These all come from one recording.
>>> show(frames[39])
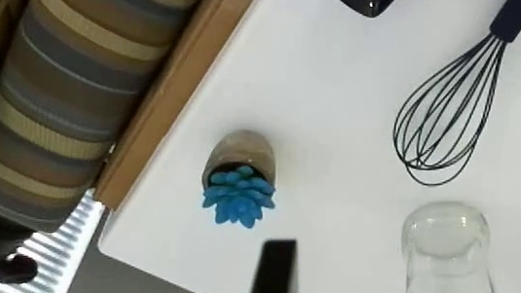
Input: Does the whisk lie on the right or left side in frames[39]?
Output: Right
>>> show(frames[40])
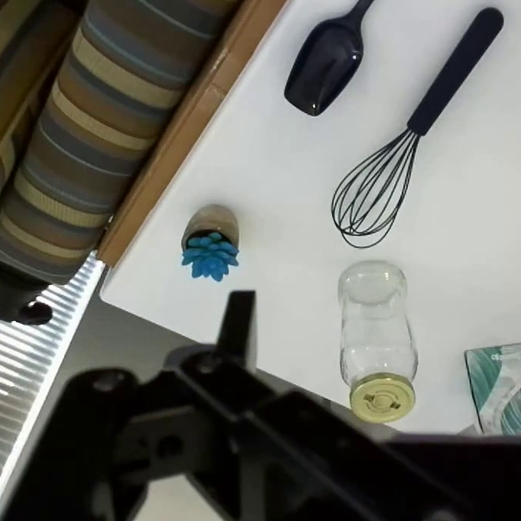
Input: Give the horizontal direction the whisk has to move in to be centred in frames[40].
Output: Left
